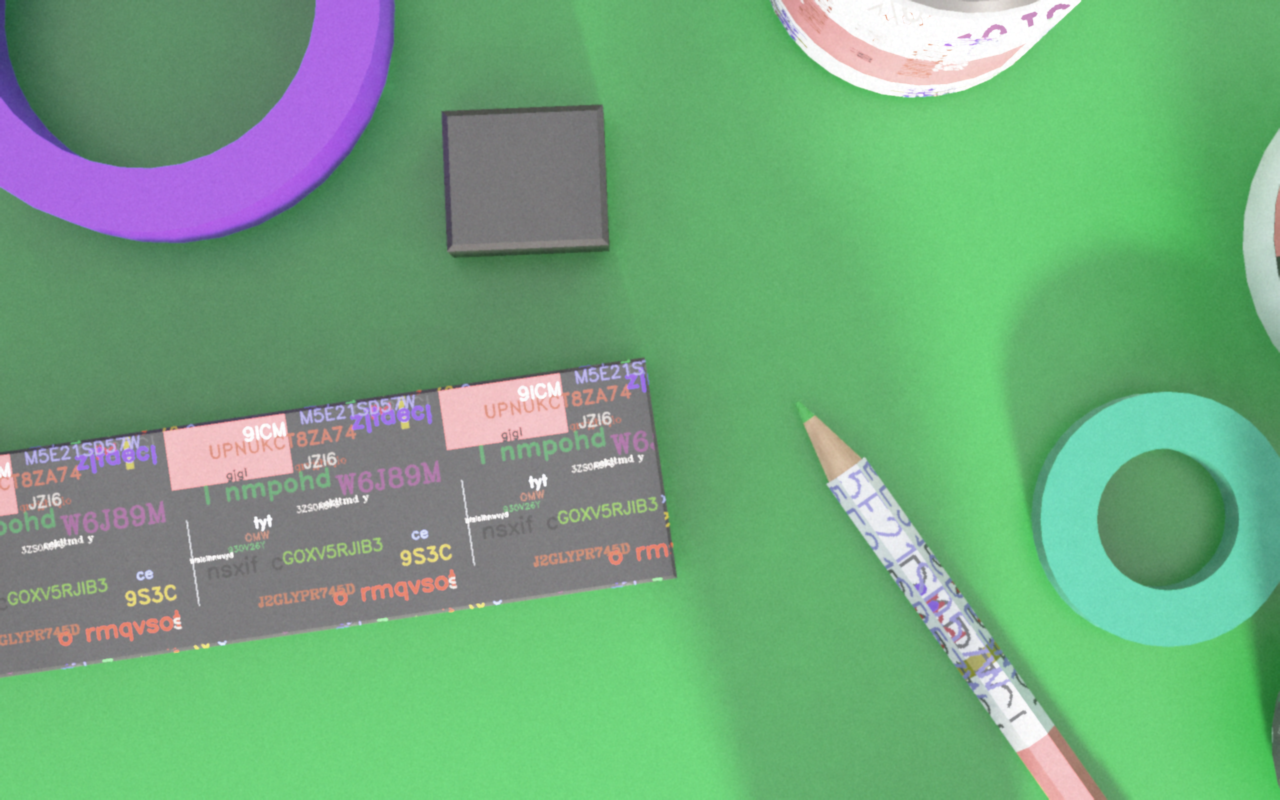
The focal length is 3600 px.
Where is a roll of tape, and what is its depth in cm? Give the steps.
Location: (1238, 550)
Endpoints: (1155, 393), (1155, 645)
Apparent size = 645 - 393 = 252 px
Real size ≈ 5.7 cm
Depth = focal length × real size / apparent size = 3600 × 5.7 / 252 = 81.4 cm
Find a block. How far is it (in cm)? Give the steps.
Location: (525, 181)
Endpoints: (444, 184), (606, 177)
Apparent size = √((606 - 444)² + (184 - 177)²) = 162 px
Real size ≈ 3.6 cm
Depth = focal length × real size / apparent size = 3600 × 3.6 / 162 = 80.0 cm
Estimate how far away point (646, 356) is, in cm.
82.7
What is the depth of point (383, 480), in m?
0.79
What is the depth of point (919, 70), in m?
0.76
